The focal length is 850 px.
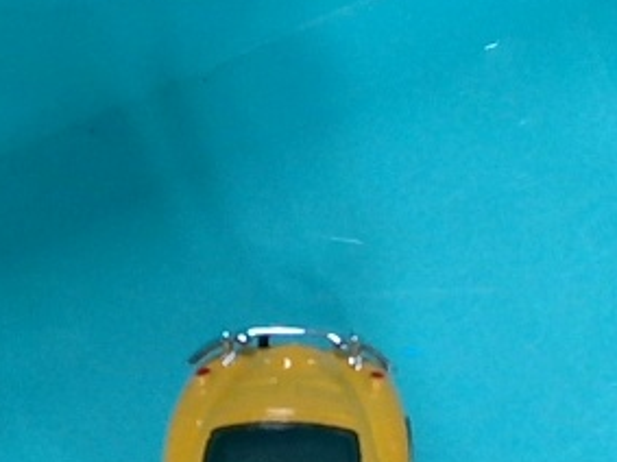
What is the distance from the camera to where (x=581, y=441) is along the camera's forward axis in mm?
189

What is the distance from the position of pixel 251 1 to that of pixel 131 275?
0.229ft

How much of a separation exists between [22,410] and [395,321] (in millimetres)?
94

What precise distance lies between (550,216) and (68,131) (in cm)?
11.7

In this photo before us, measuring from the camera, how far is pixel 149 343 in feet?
0.671

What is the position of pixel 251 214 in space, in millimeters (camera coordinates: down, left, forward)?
(-3, 13, 204)

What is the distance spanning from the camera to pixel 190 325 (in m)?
0.204

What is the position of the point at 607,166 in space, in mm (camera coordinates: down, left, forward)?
(-15, -69, 195)

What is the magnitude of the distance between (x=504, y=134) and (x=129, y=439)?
115 mm

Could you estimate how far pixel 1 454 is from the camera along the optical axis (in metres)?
0.207

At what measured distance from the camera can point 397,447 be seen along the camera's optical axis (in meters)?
0.158

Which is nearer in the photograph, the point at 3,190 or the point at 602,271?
the point at 602,271

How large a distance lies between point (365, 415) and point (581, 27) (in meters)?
0.106

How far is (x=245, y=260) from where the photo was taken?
203 millimetres

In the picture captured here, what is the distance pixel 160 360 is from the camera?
20.4cm

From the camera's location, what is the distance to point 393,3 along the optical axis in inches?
8.05

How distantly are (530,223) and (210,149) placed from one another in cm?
7.8

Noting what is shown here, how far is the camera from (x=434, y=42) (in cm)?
20.2

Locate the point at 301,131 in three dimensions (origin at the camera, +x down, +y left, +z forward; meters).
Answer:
(-0.023, 0.001, 0.205)

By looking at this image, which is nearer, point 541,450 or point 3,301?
point 541,450
